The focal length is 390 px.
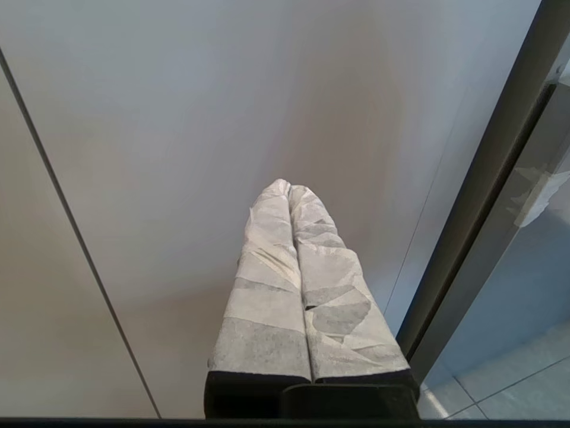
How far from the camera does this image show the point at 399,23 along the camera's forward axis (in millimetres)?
366

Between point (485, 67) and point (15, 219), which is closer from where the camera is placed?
point (15, 219)

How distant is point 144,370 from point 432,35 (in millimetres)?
529

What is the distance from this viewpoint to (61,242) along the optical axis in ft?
1.103

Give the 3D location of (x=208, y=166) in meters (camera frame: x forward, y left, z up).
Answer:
(0.362, 0.074, 0.045)

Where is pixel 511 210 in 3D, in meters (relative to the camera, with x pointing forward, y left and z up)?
(0.583, -0.320, 0.005)

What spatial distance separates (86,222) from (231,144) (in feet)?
0.488

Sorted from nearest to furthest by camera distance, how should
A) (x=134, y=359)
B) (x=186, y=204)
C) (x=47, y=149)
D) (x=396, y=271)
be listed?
1. (x=47, y=149)
2. (x=186, y=204)
3. (x=134, y=359)
4. (x=396, y=271)

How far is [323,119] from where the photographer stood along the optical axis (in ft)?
1.289

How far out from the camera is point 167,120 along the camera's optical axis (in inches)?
12.36

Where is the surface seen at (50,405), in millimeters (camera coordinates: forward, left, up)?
(477, 304, -248)

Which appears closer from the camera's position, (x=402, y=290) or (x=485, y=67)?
(x=485, y=67)

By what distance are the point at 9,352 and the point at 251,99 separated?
0.365m

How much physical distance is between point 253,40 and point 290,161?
0.436 ft

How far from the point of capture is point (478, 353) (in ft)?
3.068

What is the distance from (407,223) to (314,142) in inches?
10.11

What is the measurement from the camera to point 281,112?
0.363 meters

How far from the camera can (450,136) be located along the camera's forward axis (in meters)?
0.515

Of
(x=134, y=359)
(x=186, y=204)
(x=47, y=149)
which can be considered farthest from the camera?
(x=134, y=359)

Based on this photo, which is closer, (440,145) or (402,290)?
(440,145)

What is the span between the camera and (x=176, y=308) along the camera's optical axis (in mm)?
469

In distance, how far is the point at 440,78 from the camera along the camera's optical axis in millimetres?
440

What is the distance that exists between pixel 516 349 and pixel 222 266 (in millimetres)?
956
